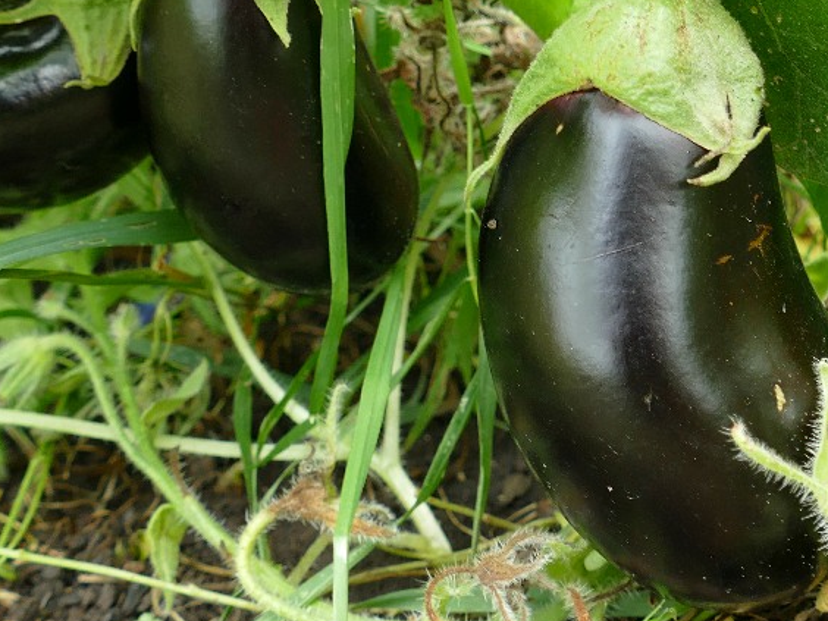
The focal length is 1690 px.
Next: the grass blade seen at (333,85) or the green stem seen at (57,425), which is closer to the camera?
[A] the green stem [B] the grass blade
[B]
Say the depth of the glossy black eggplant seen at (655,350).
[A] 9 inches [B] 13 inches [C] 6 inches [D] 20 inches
[B]
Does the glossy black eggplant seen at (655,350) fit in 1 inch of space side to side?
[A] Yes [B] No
[B]
